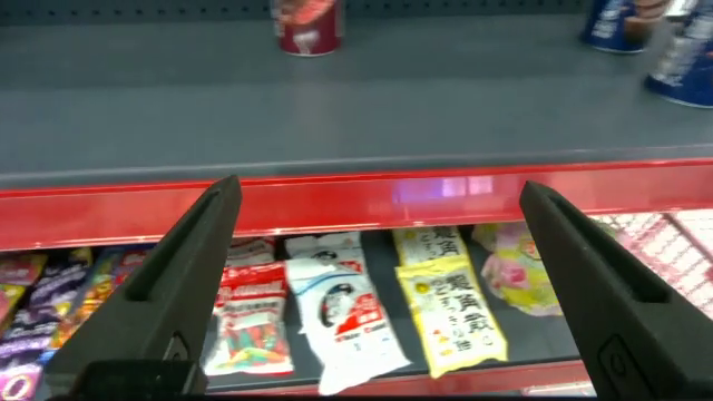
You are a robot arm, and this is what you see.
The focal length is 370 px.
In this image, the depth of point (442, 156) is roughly 0.245 metres.
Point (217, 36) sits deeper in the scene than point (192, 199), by 0.166 metres.
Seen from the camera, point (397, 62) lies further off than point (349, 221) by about 0.109 metres.
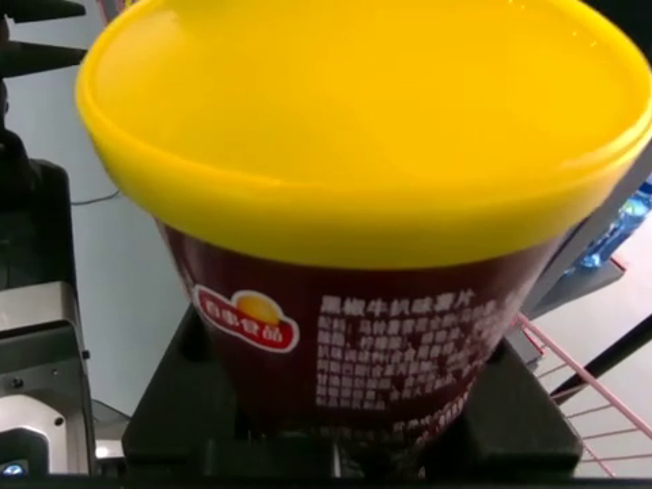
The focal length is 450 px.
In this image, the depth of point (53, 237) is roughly 0.440 metres.
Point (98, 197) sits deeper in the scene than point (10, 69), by 1.052 metres.
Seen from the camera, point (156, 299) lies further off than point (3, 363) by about 0.876 metres.
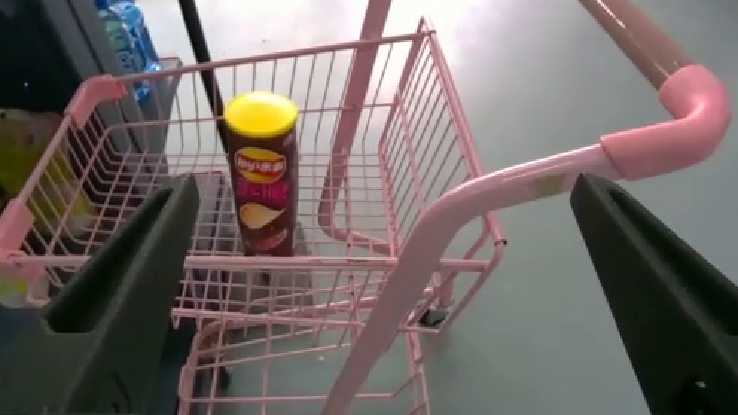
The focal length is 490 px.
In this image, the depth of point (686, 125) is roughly 0.281 metres.
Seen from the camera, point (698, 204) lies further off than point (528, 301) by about 0.339 metres.
